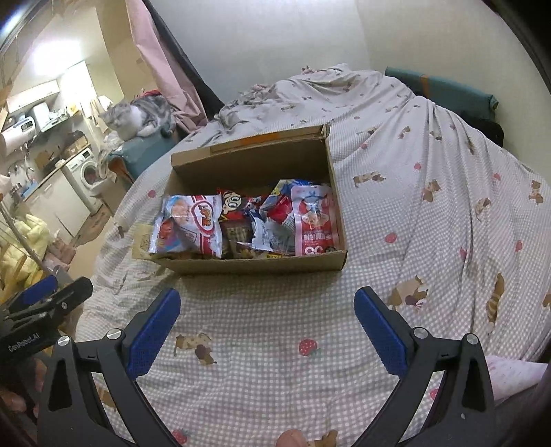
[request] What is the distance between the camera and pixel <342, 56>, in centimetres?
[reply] Somewhere near 119.4 centimetres.
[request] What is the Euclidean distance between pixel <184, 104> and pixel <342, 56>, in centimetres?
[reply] Estimated: 129.2 centimetres.
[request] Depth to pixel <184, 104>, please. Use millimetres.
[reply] About 914 millimetres from the camera.
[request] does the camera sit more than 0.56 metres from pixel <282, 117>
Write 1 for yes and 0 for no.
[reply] 1
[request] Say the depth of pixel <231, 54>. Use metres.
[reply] Maybe 1.185 metres.
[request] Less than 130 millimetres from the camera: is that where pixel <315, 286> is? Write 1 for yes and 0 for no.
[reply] 0
